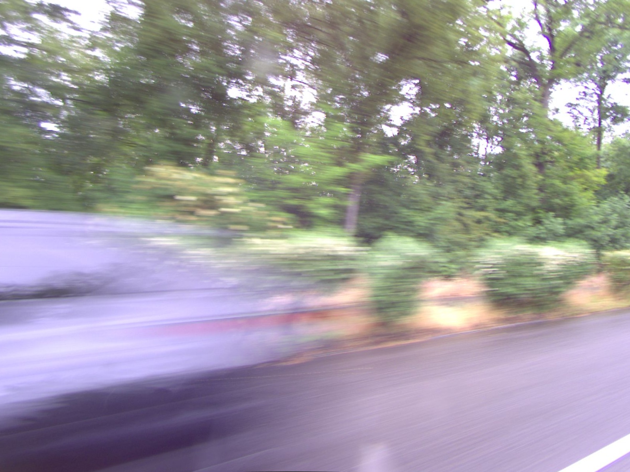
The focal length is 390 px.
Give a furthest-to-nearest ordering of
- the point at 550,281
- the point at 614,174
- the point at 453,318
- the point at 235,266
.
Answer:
the point at 614,174, the point at 550,281, the point at 453,318, the point at 235,266

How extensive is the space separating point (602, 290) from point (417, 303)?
7621mm

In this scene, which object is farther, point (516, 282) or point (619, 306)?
point (619, 306)

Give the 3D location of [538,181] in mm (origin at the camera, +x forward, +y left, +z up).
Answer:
(23382, -13010, 3058)

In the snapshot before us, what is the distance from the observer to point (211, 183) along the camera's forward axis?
32.9 feet

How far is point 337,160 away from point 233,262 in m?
13.3

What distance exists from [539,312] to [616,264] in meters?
4.21

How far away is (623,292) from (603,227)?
12984 millimetres

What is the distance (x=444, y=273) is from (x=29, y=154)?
15.6m

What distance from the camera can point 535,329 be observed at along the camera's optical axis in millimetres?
8209

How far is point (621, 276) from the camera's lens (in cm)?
1103

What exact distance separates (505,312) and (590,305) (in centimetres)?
330

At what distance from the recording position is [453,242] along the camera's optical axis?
680 inches

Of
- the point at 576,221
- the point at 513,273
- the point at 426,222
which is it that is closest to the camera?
the point at 513,273

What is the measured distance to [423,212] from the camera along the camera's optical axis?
16.2 m

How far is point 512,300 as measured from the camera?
877cm

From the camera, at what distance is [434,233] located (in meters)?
15.8

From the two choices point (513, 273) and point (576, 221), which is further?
point (576, 221)

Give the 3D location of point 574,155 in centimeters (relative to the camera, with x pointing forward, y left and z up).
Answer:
(2354, -1512, 451)

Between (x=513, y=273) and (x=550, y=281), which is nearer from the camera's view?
(x=513, y=273)

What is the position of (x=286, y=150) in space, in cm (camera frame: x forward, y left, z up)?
(1236, 93, 263)

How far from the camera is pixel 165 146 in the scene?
45.8 ft

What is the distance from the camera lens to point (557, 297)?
391 inches
